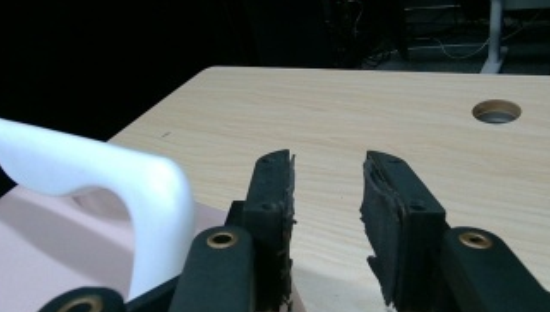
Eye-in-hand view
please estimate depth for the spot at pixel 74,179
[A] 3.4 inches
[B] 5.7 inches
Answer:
[B] 5.7 inches
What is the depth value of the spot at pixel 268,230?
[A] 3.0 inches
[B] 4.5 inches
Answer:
[A] 3.0 inches
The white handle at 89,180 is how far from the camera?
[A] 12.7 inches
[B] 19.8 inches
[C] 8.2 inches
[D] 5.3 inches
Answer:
[D] 5.3 inches
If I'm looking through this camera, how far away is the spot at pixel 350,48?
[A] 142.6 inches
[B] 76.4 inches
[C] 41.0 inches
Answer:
[B] 76.4 inches
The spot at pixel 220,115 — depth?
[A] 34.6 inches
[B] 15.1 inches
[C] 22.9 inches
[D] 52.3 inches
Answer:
[C] 22.9 inches
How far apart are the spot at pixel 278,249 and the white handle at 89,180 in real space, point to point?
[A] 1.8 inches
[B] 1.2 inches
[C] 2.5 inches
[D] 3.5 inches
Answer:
[D] 3.5 inches
